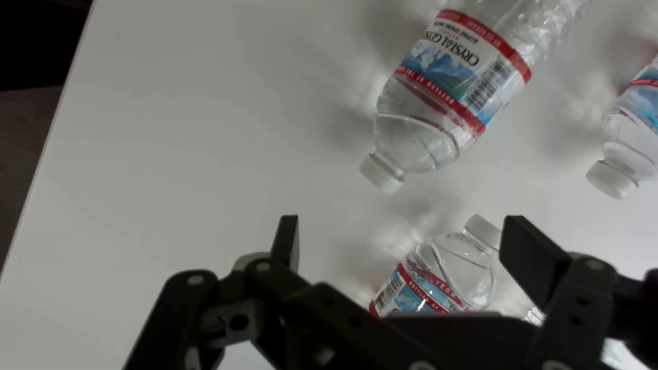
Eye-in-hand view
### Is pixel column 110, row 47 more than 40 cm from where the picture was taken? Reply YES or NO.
NO.

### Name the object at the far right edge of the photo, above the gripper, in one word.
Bottle

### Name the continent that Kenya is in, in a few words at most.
Africa

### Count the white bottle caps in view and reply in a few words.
Three white caps

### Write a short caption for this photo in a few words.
Robot gripper above water bottles

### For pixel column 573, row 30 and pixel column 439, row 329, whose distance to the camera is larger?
pixel column 573, row 30

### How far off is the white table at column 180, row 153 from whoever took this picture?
About 25.0 cm.

